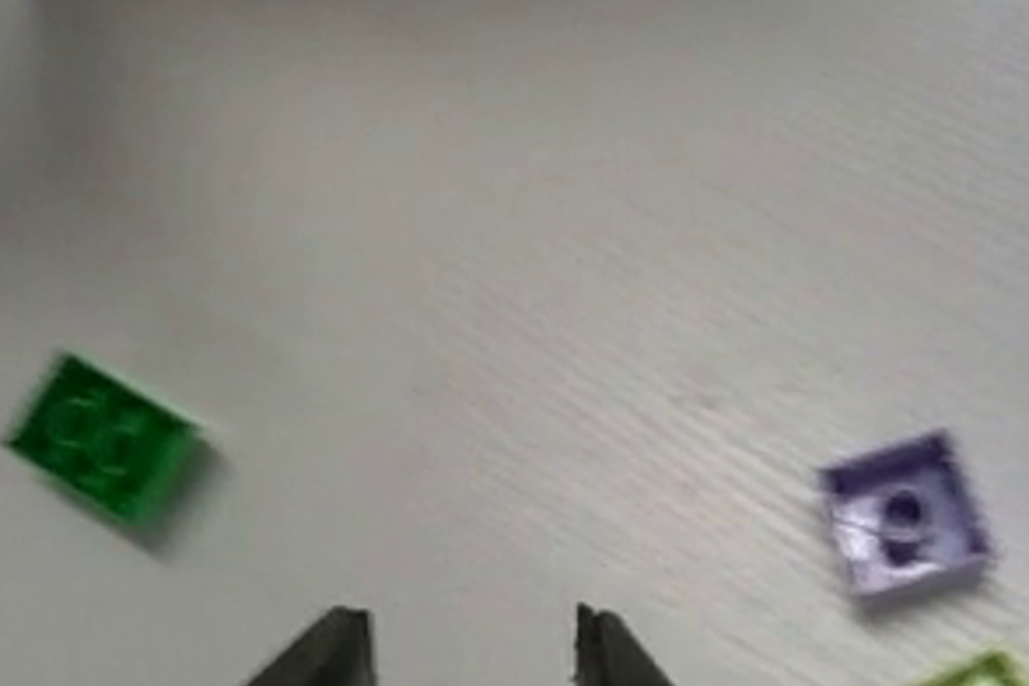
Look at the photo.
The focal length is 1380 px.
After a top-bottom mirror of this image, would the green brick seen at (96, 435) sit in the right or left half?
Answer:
Left.
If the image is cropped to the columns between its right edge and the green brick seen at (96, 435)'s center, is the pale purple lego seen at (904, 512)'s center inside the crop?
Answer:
Yes.
